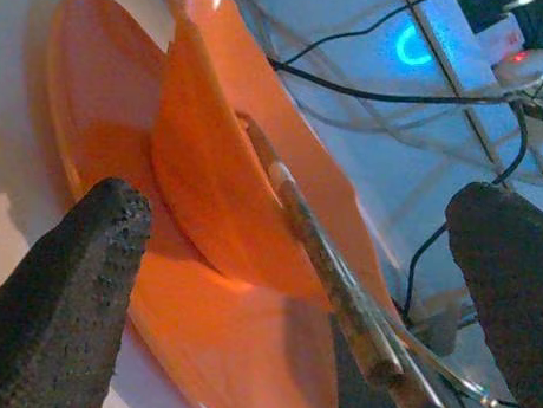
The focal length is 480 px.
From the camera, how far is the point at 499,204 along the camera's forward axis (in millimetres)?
88

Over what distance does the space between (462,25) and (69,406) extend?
531 mm

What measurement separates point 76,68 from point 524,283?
0.552ft

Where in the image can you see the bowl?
[220, 186]

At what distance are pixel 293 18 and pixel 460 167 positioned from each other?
10.08 inches

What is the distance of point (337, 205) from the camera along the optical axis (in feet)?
0.994

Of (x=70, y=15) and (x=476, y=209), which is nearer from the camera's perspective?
(x=476, y=209)

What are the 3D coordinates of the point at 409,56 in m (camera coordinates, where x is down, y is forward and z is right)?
(-0.158, 0.510, 0.147)

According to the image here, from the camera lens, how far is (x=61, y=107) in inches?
6.19

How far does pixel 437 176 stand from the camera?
567 millimetres

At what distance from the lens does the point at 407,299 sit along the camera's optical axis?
619 millimetres

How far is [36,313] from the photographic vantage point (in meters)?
0.062

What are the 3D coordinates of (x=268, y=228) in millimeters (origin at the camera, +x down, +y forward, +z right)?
(8, 155, -1)

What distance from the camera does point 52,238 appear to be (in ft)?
0.246

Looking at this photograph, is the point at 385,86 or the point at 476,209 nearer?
the point at 476,209

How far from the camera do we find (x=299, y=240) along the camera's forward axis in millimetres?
142

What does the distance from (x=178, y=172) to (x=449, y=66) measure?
16.67 inches

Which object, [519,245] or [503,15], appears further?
[503,15]
